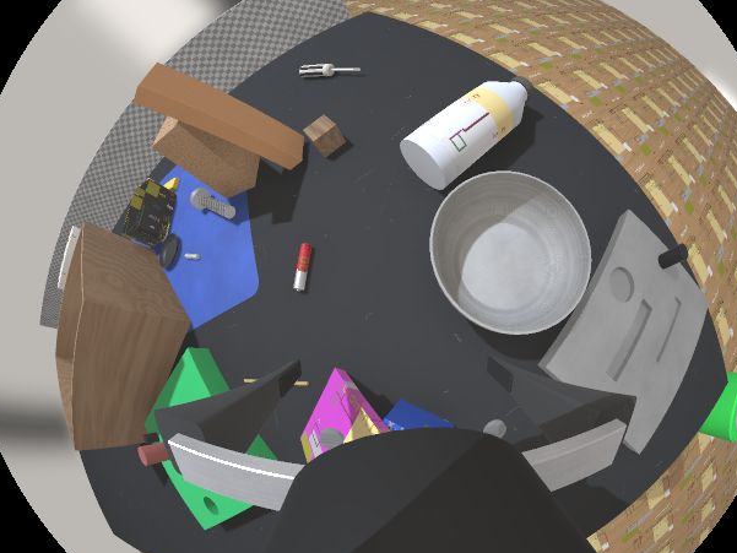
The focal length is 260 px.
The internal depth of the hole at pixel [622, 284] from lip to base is 0.7 cm.
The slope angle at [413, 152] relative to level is 90°.
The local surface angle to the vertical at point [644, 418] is 90°.
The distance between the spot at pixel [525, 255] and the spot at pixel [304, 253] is 19.4 cm.
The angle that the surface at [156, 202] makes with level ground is 90°.
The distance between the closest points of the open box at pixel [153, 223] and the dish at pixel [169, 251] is 2.0 cm.
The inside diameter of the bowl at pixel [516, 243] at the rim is 10.9 cm.
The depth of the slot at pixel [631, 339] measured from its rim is 0.7 cm.
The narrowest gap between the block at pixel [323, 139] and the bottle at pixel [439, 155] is 8.5 cm.
